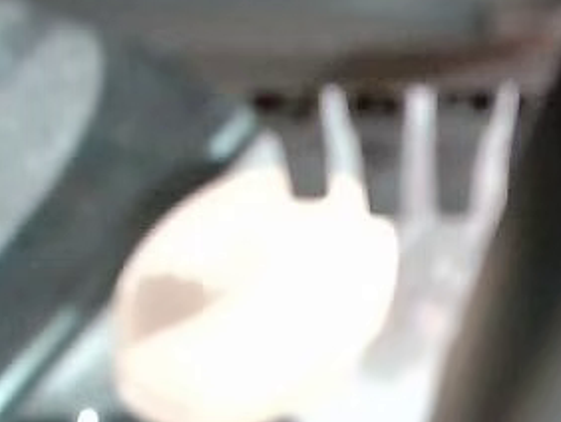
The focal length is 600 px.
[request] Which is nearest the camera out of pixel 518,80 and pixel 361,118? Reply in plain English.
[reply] Measured from the camera, the closer of pixel 518,80 and pixel 361,118 is pixel 518,80.
